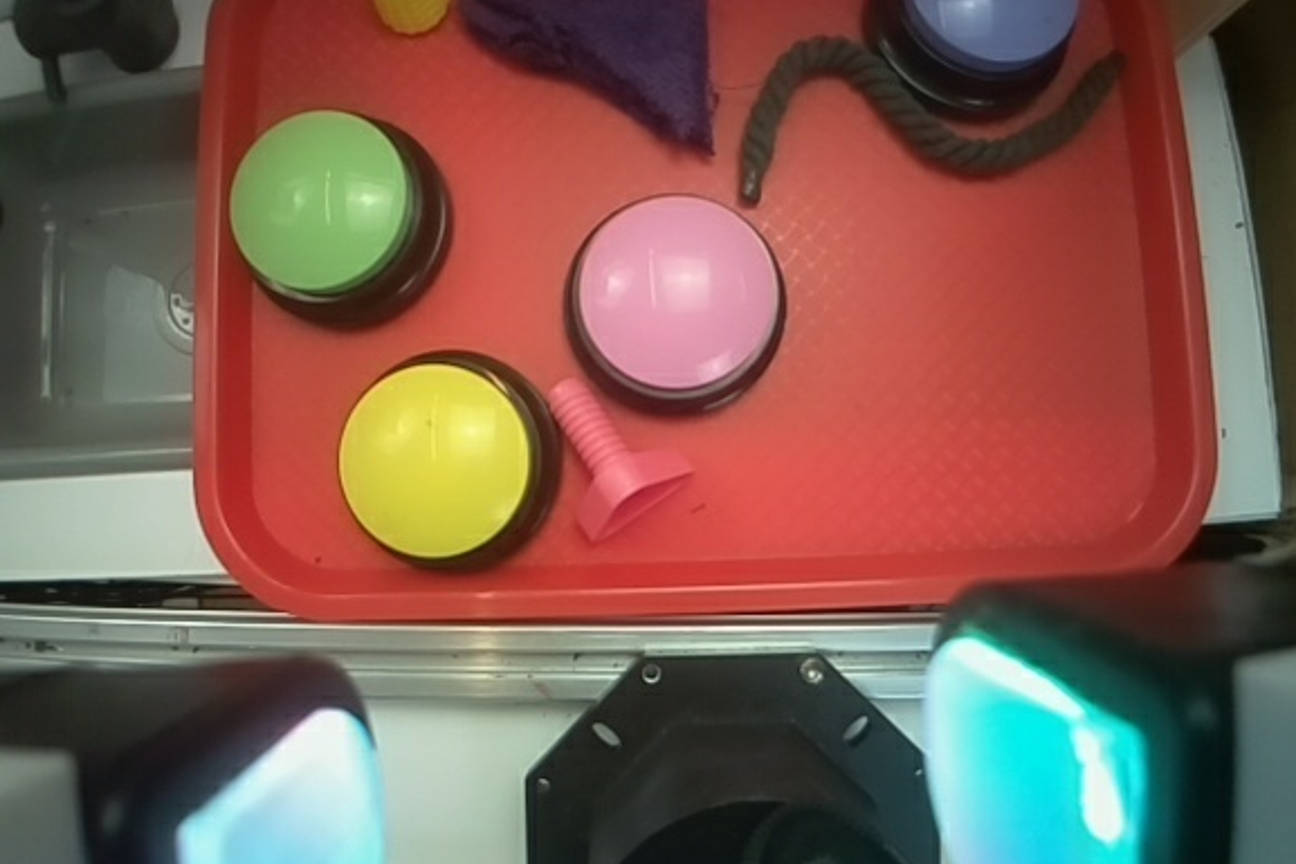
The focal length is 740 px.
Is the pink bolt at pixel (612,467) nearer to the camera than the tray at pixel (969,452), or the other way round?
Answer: pink bolt
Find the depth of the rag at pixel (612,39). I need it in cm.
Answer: 29.3
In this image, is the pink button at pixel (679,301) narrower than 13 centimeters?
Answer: yes
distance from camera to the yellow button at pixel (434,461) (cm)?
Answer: 26.4
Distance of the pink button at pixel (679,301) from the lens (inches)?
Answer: 10.8
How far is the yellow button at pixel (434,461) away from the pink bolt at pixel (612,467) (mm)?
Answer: 64
